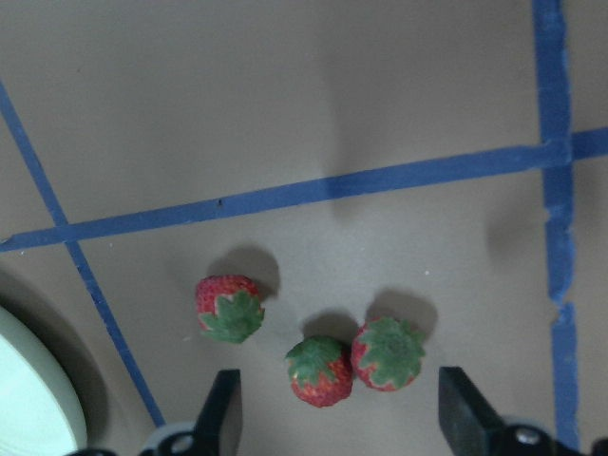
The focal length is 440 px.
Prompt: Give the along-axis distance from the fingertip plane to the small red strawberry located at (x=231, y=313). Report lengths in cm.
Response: 4.5 centimetres from the fingertips.

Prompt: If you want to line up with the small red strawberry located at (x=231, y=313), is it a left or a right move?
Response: Left, that's it.

